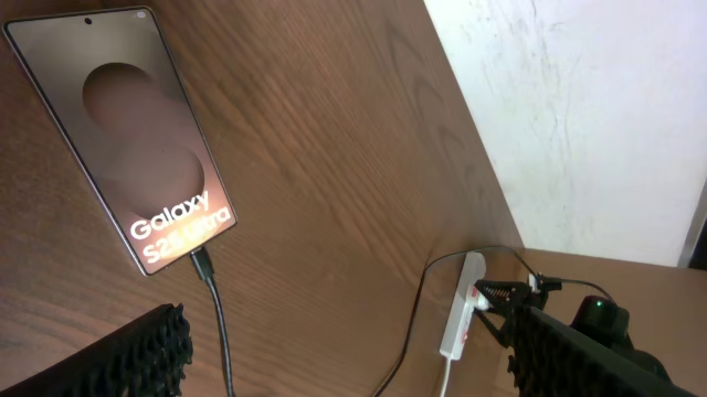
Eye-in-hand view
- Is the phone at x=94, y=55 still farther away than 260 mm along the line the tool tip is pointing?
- no
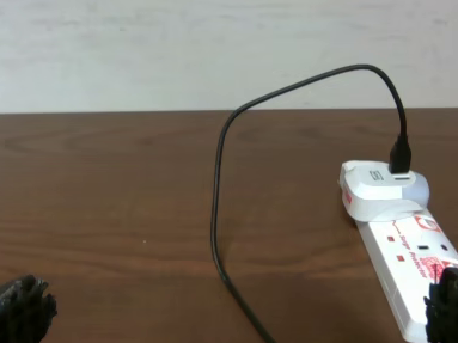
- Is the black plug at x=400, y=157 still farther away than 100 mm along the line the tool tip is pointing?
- yes
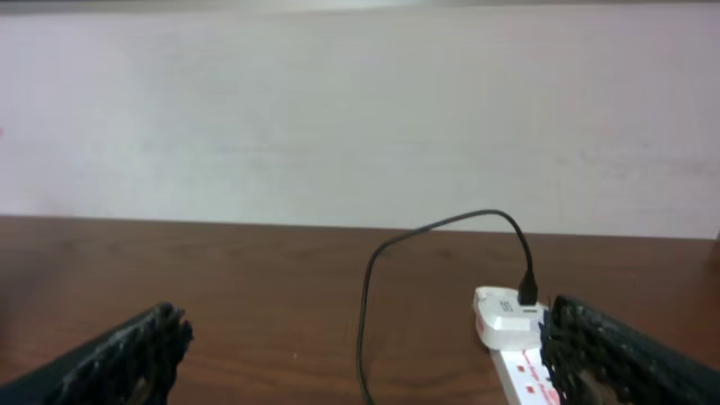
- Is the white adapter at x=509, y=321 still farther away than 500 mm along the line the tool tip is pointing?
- no
